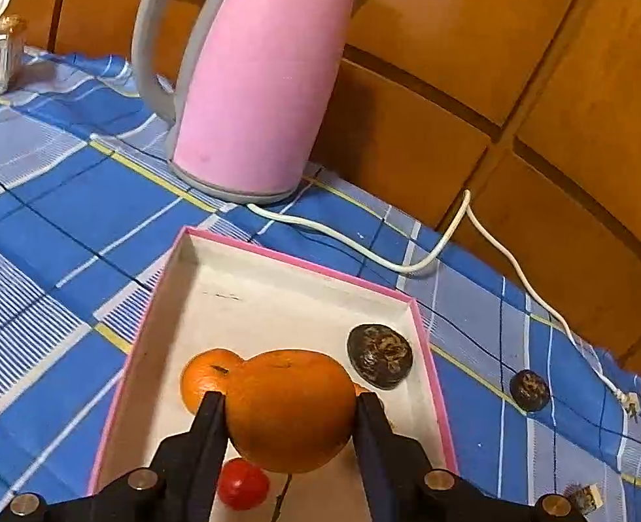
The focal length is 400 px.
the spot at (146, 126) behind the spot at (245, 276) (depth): 14 cm
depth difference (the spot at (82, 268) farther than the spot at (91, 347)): 4 cm
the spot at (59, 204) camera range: 28 cm
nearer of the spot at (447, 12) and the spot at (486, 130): the spot at (447, 12)
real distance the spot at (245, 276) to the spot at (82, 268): 12 cm
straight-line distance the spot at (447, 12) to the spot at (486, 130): 15 cm
